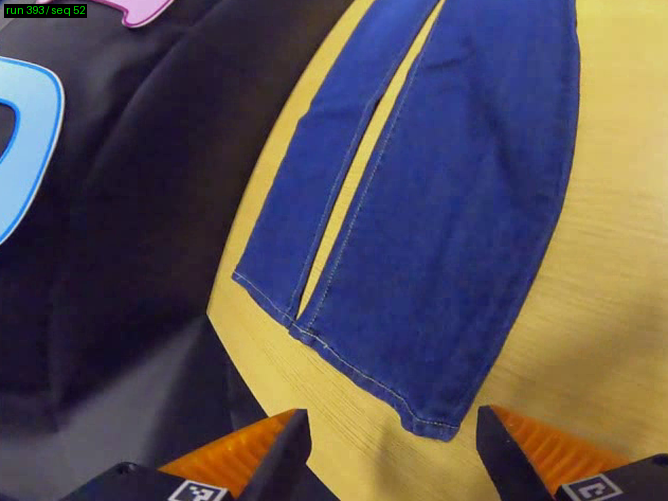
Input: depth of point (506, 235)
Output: 7 inches.
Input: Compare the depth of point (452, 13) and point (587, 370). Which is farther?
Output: Point (452, 13).
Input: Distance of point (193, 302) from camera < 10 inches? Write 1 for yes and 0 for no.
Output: 0
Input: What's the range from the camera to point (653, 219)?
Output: 4 inches.
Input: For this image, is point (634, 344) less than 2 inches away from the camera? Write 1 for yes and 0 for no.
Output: 0
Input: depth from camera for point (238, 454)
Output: 4 inches.
